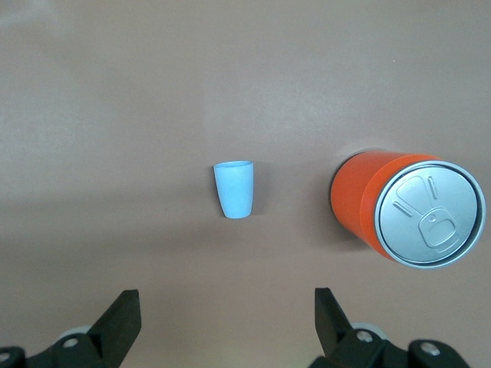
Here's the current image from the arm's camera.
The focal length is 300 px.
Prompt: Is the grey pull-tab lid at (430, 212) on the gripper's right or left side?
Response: Easy: right.

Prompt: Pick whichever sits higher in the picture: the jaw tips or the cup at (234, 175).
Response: The cup at (234, 175) is higher in the picture.

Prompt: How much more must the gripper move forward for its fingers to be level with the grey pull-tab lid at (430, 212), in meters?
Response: 0.278 meters ahead.

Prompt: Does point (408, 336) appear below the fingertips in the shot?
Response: Yes.

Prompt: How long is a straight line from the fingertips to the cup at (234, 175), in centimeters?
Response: My estimate: 40.8 centimeters.

